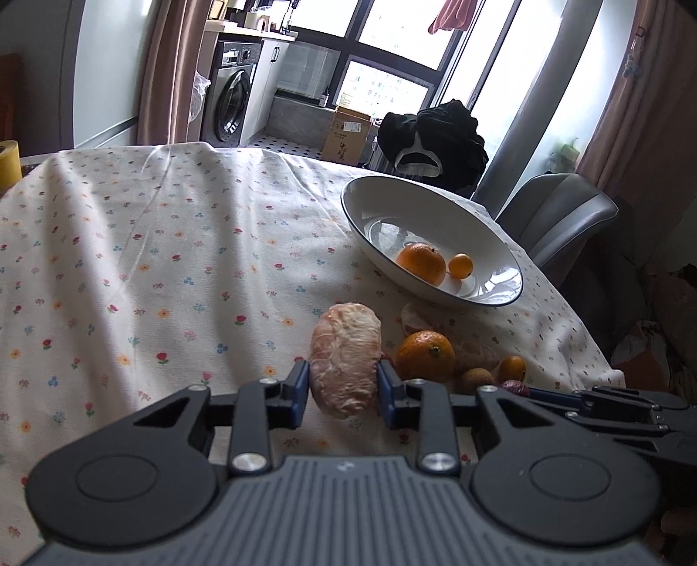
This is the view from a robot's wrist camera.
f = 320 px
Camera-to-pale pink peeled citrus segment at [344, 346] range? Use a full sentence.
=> The range from the camera to the pale pink peeled citrus segment at [344, 346] is 137 mm.
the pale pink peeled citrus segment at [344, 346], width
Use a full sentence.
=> For the pale pink peeled citrus segment at [344, 346], the width is 29 mm.
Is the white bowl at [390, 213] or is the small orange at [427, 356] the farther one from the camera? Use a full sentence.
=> Looking at the white bowl at [390, 213] and the small orange at [427, 356], the one further back is the white bowl.
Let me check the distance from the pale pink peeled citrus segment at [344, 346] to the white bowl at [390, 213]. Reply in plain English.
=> Straight-line distance, the pale pink peeled citrus segment at [344, 346] to the white bowl at [390, 213]: 250 mm.
